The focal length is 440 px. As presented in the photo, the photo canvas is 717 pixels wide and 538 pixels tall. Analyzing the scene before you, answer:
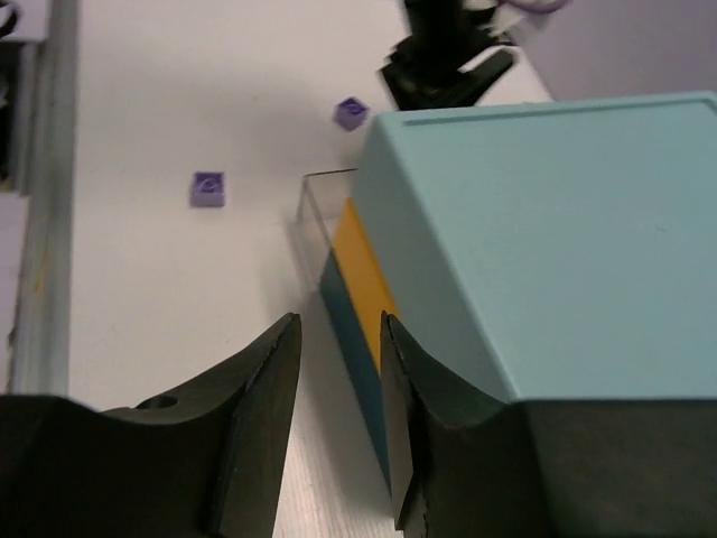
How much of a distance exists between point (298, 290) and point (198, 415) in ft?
1.29

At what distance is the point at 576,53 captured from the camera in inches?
26.79

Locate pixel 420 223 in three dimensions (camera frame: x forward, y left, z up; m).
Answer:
(0.242, -0.034, 0.029)

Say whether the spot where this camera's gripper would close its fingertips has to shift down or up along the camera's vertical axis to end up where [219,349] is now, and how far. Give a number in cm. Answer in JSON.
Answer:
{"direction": "down", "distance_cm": 5.2}

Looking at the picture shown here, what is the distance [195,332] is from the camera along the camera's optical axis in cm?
41.3

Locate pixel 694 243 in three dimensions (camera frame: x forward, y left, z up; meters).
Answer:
(0.281, -0.217, 0.021)

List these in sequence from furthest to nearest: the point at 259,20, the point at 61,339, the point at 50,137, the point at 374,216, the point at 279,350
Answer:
the point at 259,20 → the point at 50,137 → the point at 61,339 → the point at 374,216 → the point at 279,350

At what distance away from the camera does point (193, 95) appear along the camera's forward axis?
55.5 cm

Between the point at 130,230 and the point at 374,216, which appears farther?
the point at 130,230

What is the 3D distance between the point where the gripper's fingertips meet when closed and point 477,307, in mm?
94

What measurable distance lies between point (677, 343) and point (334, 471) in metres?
0.28

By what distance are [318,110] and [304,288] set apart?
271mm

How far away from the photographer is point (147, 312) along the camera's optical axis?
411 mm

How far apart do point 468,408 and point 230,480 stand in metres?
0.04

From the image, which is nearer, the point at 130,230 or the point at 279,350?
the point at 279,350

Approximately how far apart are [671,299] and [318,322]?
0.975 ft

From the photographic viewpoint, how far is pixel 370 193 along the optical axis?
295mm

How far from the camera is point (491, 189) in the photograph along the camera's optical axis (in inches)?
10.27

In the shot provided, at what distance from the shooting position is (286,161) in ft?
1.76

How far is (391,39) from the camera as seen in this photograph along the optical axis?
0.71 meters

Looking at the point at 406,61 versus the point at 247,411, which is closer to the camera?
the point at 247,411

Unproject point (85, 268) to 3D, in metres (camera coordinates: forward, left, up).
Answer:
(0.418, 0.263, 0.007)

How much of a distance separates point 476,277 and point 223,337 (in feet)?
0.90

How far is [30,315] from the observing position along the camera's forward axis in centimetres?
38.6

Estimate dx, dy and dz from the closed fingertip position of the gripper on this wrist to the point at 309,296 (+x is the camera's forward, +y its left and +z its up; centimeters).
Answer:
(30.8, 4.5, -0.5)

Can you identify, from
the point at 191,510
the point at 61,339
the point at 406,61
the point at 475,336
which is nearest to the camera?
the point at 191,510

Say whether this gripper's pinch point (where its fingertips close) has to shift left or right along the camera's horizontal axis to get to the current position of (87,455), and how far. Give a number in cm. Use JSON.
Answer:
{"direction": "left", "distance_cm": 1.8}
